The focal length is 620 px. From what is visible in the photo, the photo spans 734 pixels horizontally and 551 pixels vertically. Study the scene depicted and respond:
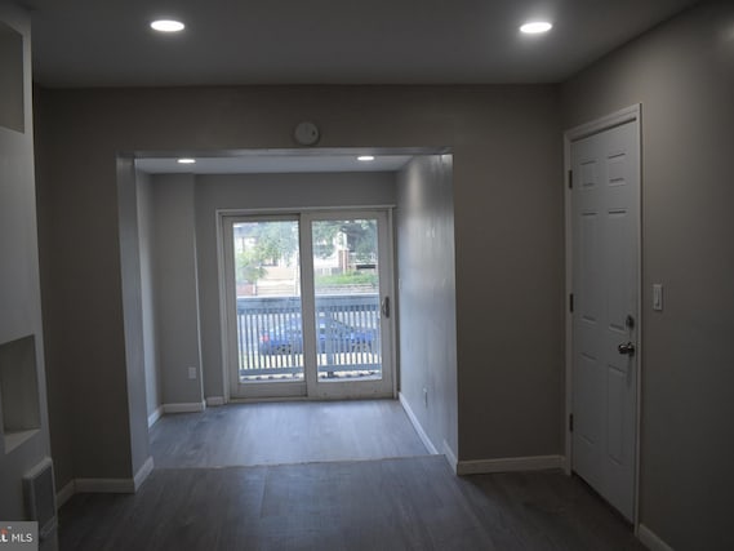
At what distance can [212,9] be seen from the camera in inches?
93.3

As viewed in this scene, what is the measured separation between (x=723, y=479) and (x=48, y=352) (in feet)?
10.9

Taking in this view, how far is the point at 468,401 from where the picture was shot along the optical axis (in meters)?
3.77

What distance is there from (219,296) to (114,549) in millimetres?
3786

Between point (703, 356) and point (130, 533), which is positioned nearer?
point (703, 356)

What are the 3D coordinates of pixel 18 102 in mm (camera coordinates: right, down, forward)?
(-1318, -654, 2327)

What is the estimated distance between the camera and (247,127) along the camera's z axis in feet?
11.7

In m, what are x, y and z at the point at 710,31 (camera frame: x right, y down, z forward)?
(1.30, -0.92, 2.35)

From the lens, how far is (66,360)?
3579 millimetres

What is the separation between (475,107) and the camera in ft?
12.1

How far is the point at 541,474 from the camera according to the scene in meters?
3.76

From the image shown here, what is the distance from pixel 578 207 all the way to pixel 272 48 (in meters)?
1.89

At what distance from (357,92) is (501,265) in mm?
1326

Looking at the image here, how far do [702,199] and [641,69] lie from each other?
0.75 m

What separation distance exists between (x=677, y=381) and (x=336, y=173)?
455 cm

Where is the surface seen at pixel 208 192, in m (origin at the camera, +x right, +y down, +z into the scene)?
(-1.66, -0.87, 6.47)

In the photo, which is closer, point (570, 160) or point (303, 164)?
point (570, 160)

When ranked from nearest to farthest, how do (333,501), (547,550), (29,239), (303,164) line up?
(29,239) < (547,550) < (333,501) < (303,164)

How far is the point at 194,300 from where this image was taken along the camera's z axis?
6335 millimetres

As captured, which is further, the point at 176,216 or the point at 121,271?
the point at 176,216

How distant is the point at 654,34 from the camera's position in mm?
2717

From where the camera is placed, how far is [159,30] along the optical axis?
2.57 metres

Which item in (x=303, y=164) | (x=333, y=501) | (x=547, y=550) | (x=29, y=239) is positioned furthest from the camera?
(x=303, y=164)
